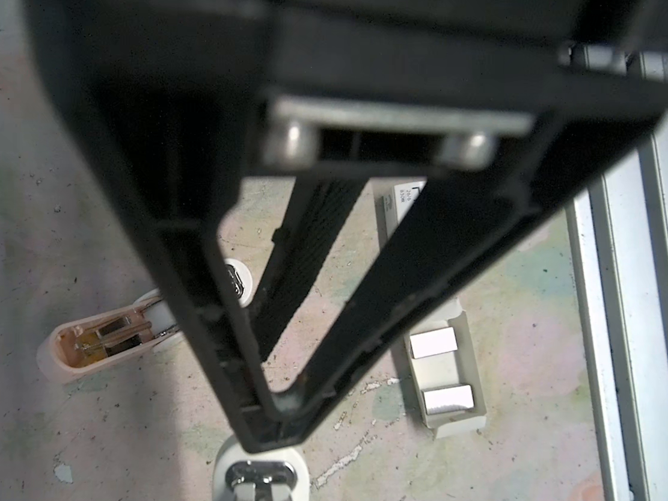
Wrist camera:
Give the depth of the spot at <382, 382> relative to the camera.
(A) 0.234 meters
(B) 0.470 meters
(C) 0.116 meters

A

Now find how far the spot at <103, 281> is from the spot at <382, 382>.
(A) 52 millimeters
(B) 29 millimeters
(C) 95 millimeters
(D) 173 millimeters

D

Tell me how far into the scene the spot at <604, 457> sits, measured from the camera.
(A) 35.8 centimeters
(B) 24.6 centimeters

B

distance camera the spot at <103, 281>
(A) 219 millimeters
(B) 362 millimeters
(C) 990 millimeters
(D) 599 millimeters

A

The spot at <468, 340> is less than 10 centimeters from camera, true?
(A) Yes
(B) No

B

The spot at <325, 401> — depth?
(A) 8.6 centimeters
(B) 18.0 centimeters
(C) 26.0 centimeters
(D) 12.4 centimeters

A

